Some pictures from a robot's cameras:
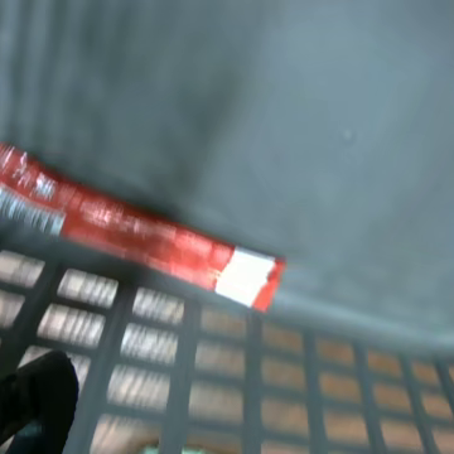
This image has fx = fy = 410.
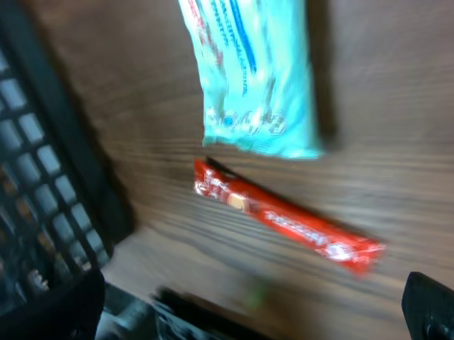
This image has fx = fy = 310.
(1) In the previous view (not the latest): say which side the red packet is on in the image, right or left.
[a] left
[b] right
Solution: a
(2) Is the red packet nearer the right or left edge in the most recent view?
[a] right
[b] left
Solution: a
